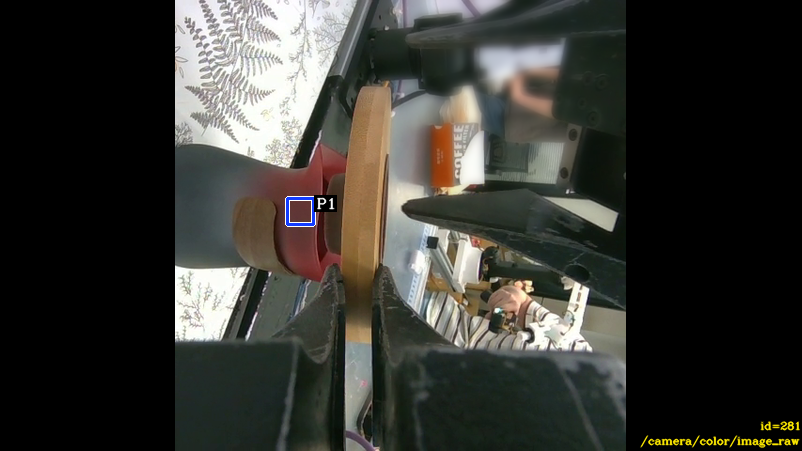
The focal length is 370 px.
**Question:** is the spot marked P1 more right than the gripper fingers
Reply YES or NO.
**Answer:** NO

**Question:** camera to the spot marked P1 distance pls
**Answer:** Depth: 18.8 centimeters.

